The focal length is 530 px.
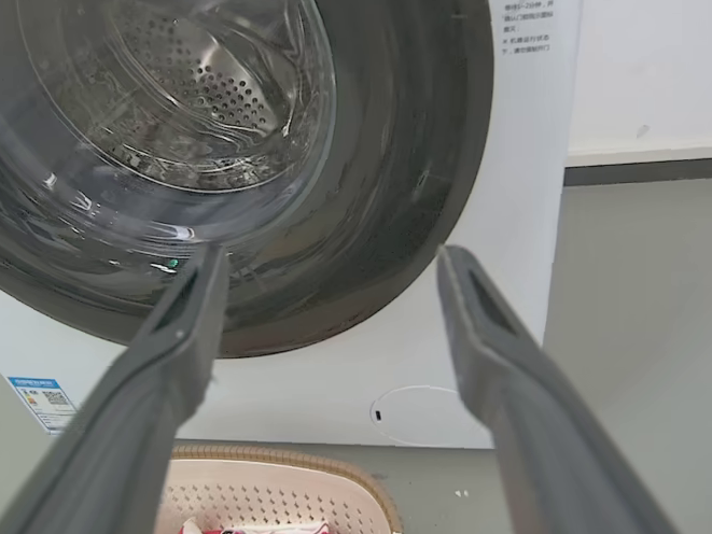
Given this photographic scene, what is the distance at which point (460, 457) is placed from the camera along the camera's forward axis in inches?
25.66

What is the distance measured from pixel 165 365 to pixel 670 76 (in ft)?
3.522

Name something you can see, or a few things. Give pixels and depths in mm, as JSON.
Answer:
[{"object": "basket", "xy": [273, 496], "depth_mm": 538}]

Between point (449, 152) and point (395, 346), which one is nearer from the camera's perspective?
point (449, 152)

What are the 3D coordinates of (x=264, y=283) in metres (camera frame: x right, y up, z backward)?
(-0.077, -0.013, -0.443)

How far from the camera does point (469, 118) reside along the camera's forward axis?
32.1 cm

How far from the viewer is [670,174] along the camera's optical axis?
1.050m

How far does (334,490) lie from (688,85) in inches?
35.60

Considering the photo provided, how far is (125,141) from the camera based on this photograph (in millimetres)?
461

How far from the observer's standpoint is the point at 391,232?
0.384 meters

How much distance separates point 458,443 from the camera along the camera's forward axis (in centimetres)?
62.6

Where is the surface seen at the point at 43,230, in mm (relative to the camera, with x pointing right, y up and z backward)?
(-277, 32, -452)

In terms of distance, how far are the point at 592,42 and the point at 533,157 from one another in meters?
0.637

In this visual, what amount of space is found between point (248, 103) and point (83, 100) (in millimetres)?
147

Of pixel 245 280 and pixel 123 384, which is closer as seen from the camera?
pixel 123 384

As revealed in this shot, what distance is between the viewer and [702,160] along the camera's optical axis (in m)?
1.027

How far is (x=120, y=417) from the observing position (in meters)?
0.077

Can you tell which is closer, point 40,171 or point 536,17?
point 536,17
